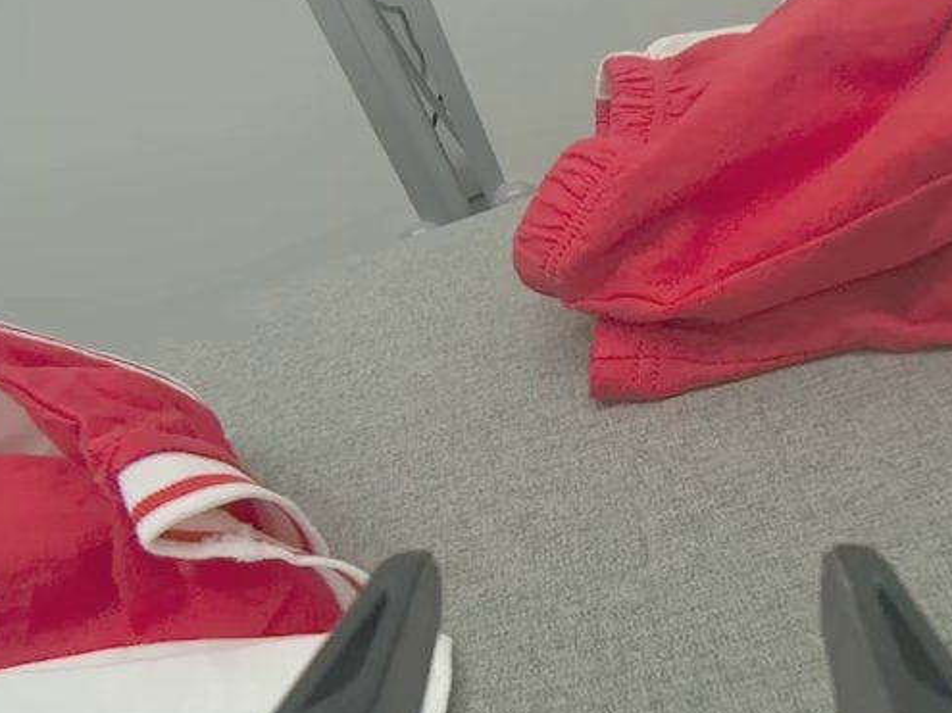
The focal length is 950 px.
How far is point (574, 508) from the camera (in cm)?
21.6
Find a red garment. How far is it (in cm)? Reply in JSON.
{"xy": [845, 170], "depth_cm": 20.3}
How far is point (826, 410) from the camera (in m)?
0.217
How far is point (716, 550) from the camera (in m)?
0.195
